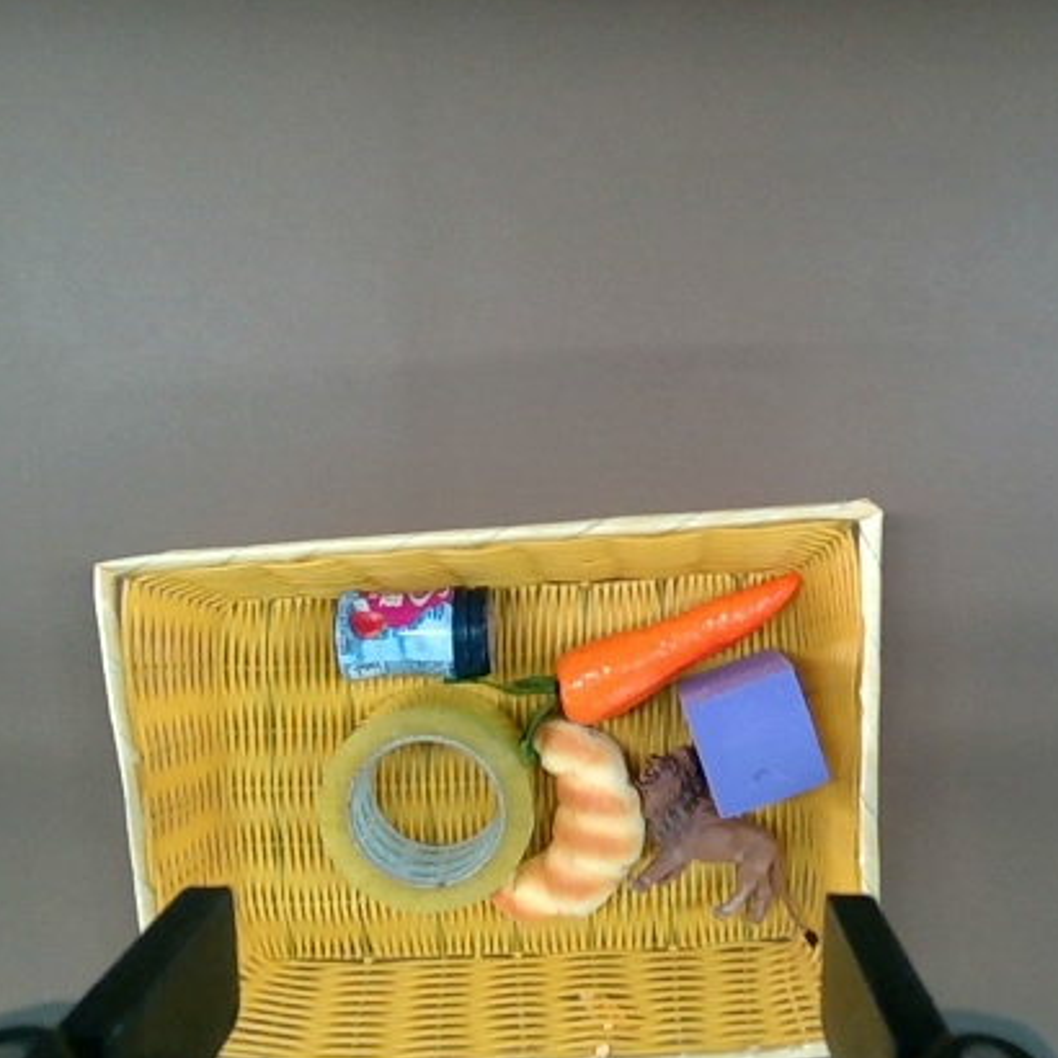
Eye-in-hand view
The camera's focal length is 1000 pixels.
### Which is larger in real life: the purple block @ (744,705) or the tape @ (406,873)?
The tape.

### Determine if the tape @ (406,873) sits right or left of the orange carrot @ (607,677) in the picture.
Left.

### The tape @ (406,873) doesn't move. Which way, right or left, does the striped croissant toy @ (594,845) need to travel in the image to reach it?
Left.

